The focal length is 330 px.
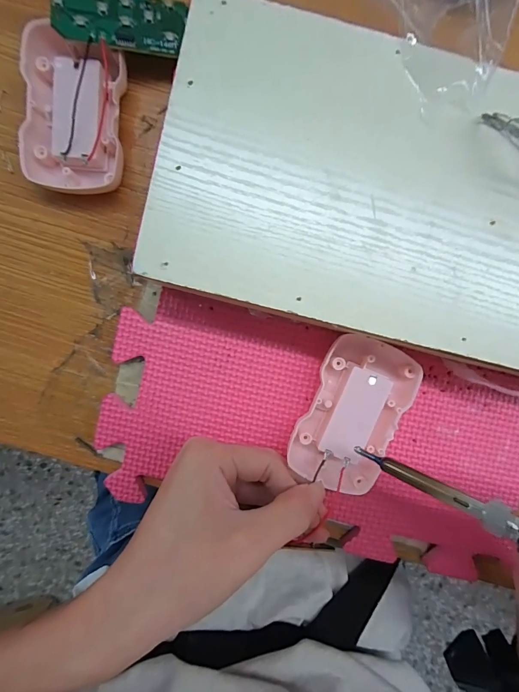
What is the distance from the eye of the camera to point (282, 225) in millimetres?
154

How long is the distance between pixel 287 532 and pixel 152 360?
0.394 feet

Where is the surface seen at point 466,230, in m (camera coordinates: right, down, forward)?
(0.099, -0.055, 0.157)

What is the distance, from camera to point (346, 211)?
154 millimetres

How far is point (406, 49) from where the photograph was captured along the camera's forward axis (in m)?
0.150

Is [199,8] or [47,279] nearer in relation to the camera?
[199,8]

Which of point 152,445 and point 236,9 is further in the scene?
point 152,445

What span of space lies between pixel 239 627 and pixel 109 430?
0.151 meters

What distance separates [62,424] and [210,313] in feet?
0.395

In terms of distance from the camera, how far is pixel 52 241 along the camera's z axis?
0.205 m

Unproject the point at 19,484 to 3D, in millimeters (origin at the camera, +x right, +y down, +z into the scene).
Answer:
(-716, 413, 977)

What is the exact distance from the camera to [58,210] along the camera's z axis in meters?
0.204

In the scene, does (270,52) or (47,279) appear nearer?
(270,52)

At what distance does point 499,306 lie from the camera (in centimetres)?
15.9

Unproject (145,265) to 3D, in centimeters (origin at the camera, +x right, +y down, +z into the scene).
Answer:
(-5.3, -3.7, 15.3)

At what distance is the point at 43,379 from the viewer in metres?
0.210

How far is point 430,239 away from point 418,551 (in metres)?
0.202

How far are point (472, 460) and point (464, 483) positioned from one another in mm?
15

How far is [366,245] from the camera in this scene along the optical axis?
0.155 metres

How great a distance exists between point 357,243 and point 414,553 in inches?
8.24

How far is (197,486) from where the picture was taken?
0.513 feet
